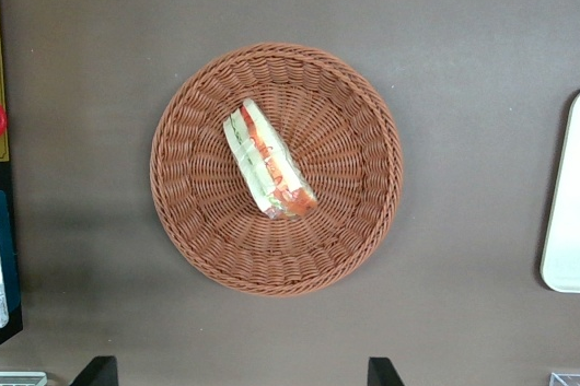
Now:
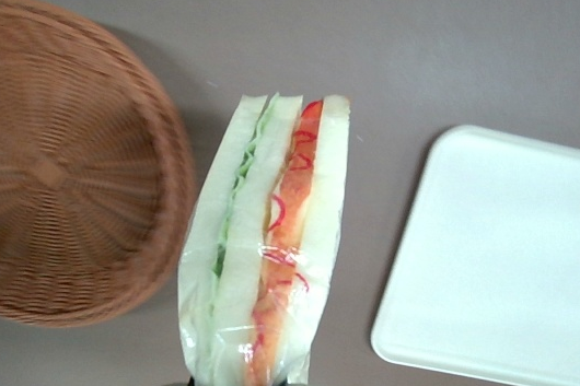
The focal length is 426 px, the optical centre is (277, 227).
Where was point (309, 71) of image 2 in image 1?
[465, 65]
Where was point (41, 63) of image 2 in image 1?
[267, 93]
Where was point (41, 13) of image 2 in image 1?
[285, 53]
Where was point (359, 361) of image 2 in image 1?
[531, 298]
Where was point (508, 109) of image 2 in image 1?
out of view
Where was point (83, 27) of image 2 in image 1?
[316, 57]
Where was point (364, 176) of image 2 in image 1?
[517, 138]
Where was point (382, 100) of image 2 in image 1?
[524, 76]
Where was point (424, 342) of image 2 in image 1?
out of view
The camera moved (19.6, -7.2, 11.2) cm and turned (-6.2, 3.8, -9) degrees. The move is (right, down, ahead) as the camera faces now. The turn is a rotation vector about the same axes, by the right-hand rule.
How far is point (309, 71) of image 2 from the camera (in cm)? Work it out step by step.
Match in image 1: (465, 65)
Lens distortion: small
Corrected for the turn = (465, 65) rotated by (6.2, -3.8, 9) degrees = (466, 46)
Shift in x = 466 - 309 = 157 px
Pixels from centre = 466 - 277 = 189 px
Depth = (focal length * move right - pixels from centre * move ahead) / shift = (426 * 19.6 - 189 * 11.2) / 157 = (8349.6 - 2116.8) / 157 = 6232.8 / 157 = 39.7 cm
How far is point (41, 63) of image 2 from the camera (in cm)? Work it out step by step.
Match in image 1: (267, 93)
Lens distortion: small
Corrected for the turn = (267, 93) rotated by (6.2, -3.8, 9) degrees = (264, 38)
Shift in x = 264 - 41 = 223 px
Pixels from centre = 264 - 277 = -13 px
Depth = (focal length * move right - pixels from centre * move ahead) / shift = (426 * 19.6 - (-13) * 11.2) / 223 = (8349.6 - (-145.6)) / 223 = 8495.2 / 223 = 38.1 cm
